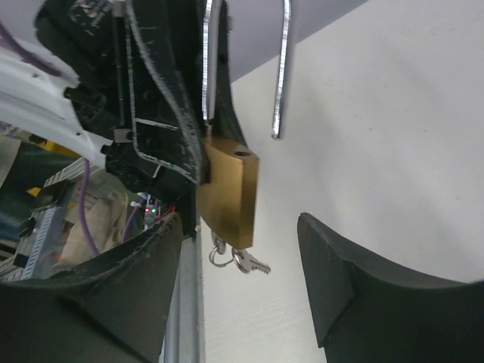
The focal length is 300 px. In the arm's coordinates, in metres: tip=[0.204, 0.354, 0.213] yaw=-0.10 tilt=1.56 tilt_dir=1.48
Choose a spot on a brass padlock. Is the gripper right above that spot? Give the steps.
Brass padlock: at (225, 200)
Spot straight below the gripper: (240, 218)
Offset right in the image ~ 0.001 m
Offset up in the image ~ 0.000 m
Image right, in the arm's axes = (cos(yaw), sin(yaw)) = (cos(-0.10), sin(-0.10)) = (0.995, -0.100)
Image up, in the arm's axes = (-sin(yaw), cos(yaw)) = (0.100, 0.995)
Move = offset right * image right + offset up * image up = 0.001 * (0.995, -0.100) + 0.000 * (0.100, 0.995) = (0.001, 0.000) m
Target = tip + move = (0.204, 0.354) + (0.001, 0.000) = (0.205, 0.354) m
Distance to move = sqrt(0.001**2 + 0.000**2) = 0.001 m
Lined up (within 0.02 m)? 0.001 < 0.02, so yes
